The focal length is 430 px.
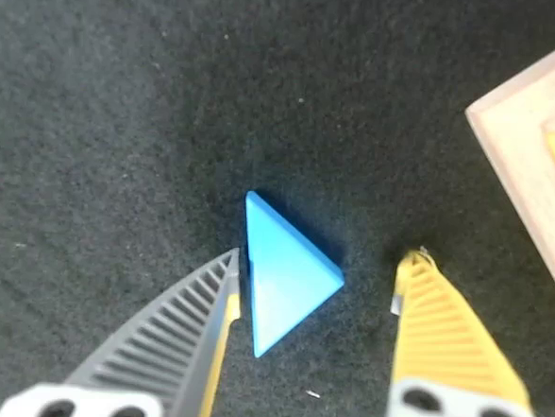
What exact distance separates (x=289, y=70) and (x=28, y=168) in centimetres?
7.3

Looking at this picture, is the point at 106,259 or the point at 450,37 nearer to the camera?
the point at 450,37

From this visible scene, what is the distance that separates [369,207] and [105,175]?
2.74 inches

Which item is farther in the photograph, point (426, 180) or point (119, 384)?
point (426, 180)

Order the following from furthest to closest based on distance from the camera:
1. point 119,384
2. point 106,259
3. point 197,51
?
point 106,259
point 197,51
point 119,384

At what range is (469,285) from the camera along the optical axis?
120 millimetres

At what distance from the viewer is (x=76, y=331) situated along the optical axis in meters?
0.132

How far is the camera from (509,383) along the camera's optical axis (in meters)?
0.080

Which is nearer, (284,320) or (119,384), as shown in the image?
(119,384)

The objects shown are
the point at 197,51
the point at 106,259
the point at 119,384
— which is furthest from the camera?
the point at 106,259

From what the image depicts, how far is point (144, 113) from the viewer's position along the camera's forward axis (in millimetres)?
105

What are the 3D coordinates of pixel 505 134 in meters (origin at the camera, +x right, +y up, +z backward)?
(0.050, 0.016, -0.096)

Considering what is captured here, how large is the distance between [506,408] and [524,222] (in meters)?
0.055

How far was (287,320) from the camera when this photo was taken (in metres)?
0.114

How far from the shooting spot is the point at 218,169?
110 millimetres

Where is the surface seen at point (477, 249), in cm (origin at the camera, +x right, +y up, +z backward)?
(5.3, -1.1, -11.6)

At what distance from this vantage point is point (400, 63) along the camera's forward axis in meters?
0.098

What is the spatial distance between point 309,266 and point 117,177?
0.180 feet

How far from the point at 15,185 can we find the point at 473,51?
0.119 meters

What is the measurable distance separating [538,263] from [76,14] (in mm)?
131

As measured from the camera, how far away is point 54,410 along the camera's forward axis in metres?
0.071

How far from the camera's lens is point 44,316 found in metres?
0.130

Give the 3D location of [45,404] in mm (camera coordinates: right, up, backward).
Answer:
(-38, -32, -70)
